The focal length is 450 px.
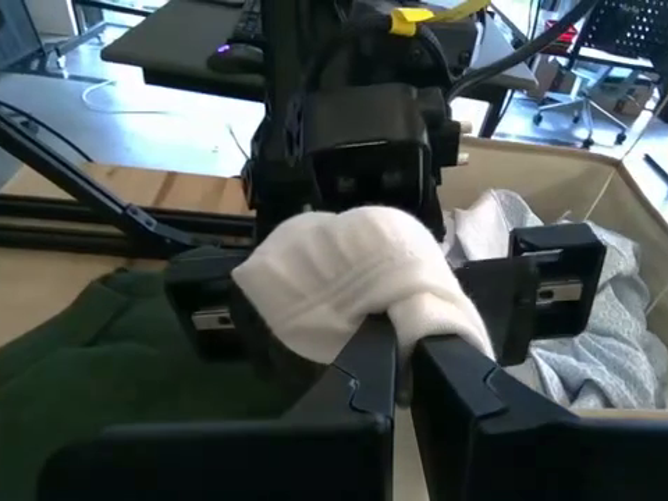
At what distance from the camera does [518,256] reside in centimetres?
16.7

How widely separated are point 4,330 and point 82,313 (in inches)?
3.23

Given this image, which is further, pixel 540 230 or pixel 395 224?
pixel 540 230

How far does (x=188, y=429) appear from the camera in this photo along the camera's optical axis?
0.118 feet

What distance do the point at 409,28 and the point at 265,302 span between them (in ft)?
0.486

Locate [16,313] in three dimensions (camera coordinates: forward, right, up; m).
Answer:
(0.483, -0.327, -0.065)

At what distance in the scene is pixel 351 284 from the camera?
10.4cm

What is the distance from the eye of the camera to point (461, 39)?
0.218m

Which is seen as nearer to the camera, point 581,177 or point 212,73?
point 581,177

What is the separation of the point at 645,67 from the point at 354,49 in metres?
2.401

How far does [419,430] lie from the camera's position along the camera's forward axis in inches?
3.37

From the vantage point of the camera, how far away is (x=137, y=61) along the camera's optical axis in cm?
89.7

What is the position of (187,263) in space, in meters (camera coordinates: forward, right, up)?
(0.189, -0.060, -0.005)

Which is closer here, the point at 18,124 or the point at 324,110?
the point at 324,110

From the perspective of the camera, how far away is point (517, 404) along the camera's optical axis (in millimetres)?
61

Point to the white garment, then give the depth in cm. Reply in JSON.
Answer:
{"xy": [434, 320], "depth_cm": 9.0}

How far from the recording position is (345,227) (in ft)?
0.356

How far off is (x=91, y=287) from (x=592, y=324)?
46.8 centimetres
